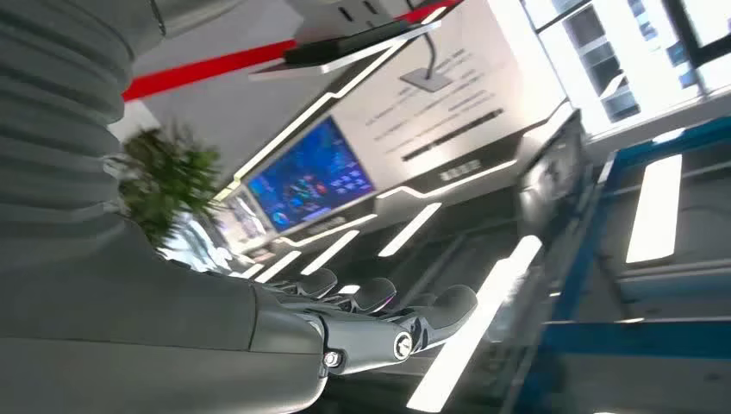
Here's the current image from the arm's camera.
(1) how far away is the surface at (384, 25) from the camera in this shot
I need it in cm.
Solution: 88.5 centimeters
